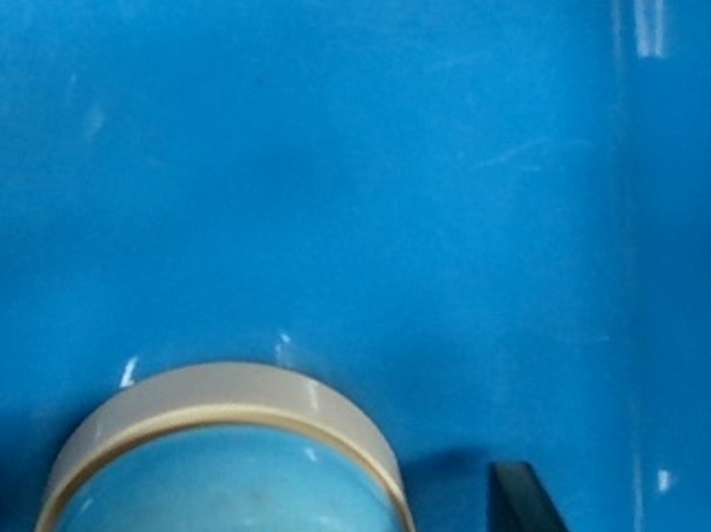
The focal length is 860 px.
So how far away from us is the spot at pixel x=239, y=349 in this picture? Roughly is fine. 0.14 m
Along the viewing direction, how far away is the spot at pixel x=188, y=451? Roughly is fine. 0.13 m
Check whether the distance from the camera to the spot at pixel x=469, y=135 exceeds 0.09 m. yes
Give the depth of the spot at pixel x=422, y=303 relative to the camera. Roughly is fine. 0.15 m
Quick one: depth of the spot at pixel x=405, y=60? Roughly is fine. 0.13 m
